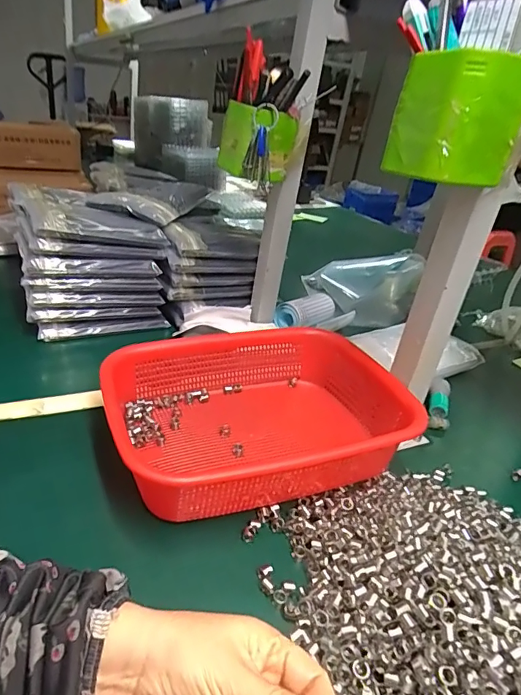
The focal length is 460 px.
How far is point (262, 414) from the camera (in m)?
0.42
